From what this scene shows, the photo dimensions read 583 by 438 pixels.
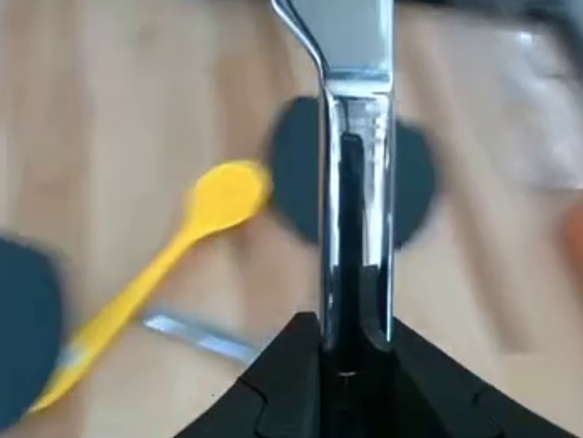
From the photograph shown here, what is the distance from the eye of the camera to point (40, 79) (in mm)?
389

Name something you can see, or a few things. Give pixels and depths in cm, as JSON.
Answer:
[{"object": "yellow spoon", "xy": [152, 278], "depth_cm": 31.8}, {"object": "round dark spatula", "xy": [415, 179], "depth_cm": 39.7}]

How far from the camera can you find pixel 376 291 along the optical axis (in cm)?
8.9

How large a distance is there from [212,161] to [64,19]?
168 mm

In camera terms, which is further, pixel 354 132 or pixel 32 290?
pixel 32 290

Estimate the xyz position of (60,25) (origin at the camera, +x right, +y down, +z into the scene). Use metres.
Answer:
(-0.176, -0.147, 0.423)

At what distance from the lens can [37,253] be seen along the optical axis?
0.261 m

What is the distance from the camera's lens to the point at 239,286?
1.127 ft

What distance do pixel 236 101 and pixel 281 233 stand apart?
121mm

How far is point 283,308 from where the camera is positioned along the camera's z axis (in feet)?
1.127

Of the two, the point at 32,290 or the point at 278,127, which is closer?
the point at 32,290

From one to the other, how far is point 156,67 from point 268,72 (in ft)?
0.297

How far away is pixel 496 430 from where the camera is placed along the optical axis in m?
0.061

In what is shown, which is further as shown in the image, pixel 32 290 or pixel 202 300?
pixel 202 300

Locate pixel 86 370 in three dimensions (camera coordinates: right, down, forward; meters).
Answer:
(-0.111, 0.082, 0.290)

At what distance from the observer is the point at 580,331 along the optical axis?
1.312ft

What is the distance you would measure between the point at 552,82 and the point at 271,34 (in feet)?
0.979

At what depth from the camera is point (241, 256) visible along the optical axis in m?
0.356
